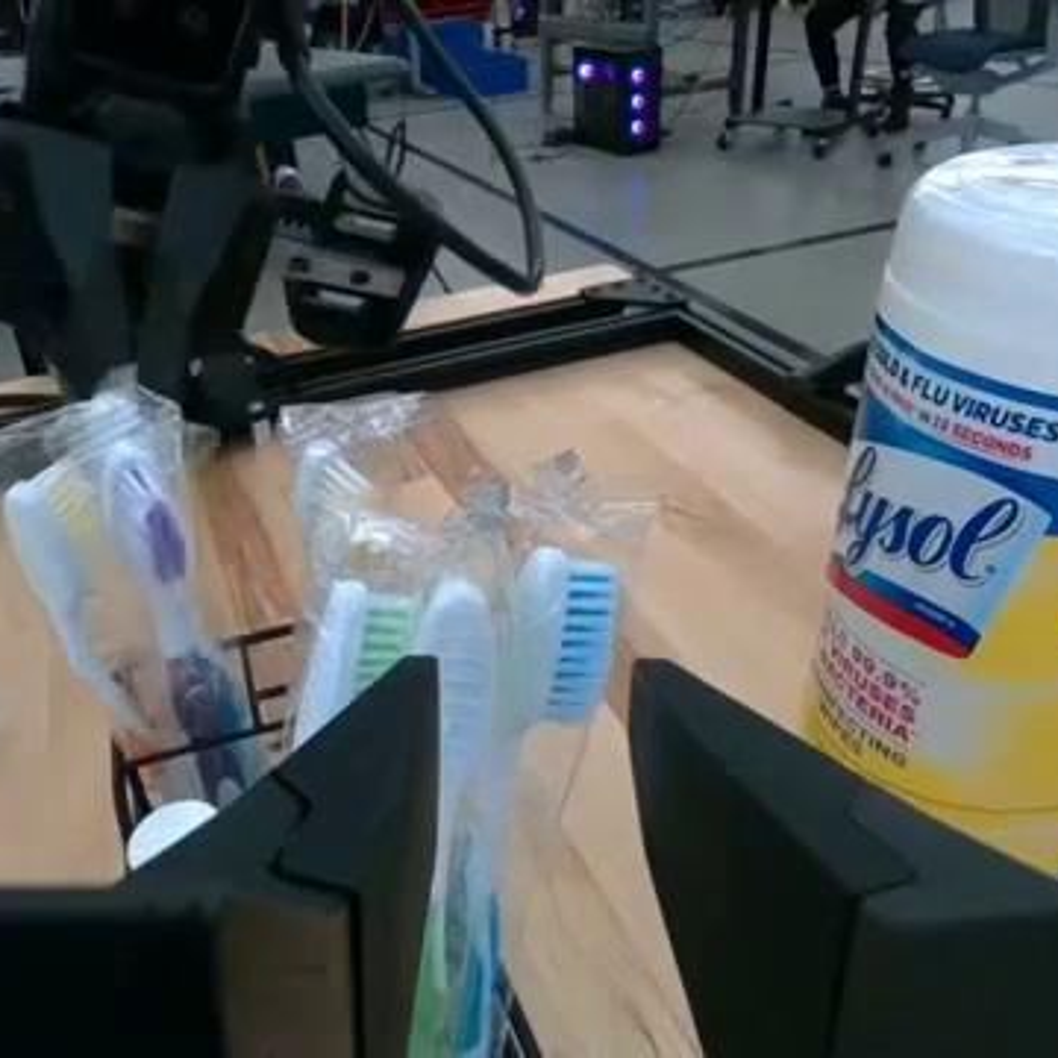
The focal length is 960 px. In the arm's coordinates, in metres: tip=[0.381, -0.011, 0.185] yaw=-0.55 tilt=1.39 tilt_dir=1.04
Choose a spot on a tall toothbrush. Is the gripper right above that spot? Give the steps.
Tall toothbrush: pixel (139, 509)
Going straight down, the gripper lands: below the image
Error right in the image ≈ -0.074 m
Error up in the image ≈ 0.082 m
Image right, in the arm's axes = (cos(yaw), sin(yaw)) = (cos(-0.55), sin(-0.55)) = (0.853, -0.523)
Image up, in the arm's axes = (-sin(yaw), cos(yaw)) = (0.523, 0.853)
Move = error right · image right + error up · image up = -0.074 · (0.853, -0.523) + 0.082 · (0.523, 0.853) = (-0.020, 0.109) m
Goal = tip + move = (0.381, -0.011) + (-0.020, 0.109) = (0.361, 0.098) m
Distance to move = √((-0.020)² + 0.109²) = 0.111 m
Lined up (within 0.02 m)? 0.111 ≥ 0.02, so no
